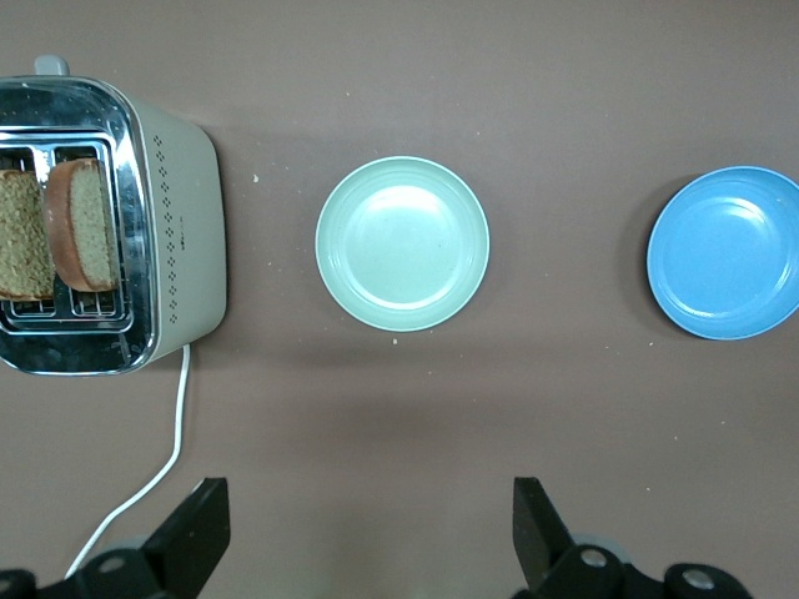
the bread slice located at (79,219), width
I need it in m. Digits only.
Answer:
0.051
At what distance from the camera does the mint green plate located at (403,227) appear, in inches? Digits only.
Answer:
22.2
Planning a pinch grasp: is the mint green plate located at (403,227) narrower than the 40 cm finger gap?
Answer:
yes
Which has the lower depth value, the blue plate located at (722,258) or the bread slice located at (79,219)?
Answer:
bread slice
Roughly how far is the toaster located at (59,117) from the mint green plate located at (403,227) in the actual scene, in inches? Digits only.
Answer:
13.2
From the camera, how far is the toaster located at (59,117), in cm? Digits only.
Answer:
38.3
